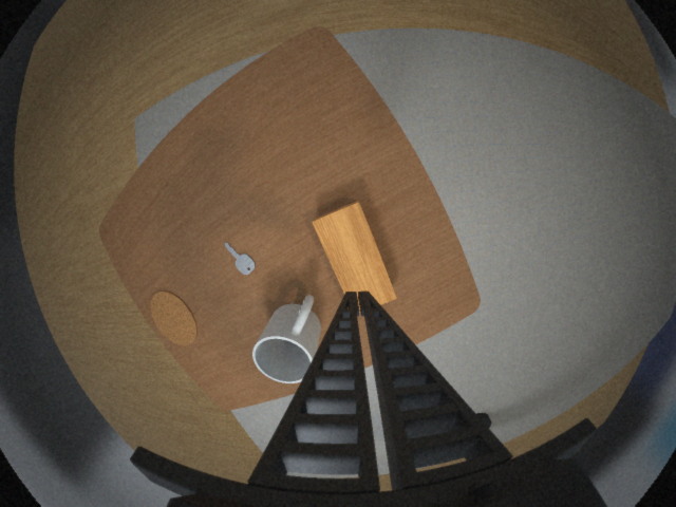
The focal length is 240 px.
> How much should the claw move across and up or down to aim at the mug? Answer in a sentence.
Go 8.5 cm left and 14.1 cm down.
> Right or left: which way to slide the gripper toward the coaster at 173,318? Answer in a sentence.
It's left for the coaster.
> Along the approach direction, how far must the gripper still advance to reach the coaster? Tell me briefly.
Still 15.0 cm.
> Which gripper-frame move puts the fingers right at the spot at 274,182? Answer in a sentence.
It's 8.8 cm left, 7.8 cm up and 14.1 cm forward.
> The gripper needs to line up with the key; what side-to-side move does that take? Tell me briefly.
Roughly 13.5 cm left.
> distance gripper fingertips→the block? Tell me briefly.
My estimate: 10.7 cm.
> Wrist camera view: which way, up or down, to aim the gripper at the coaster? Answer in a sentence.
Shift down.
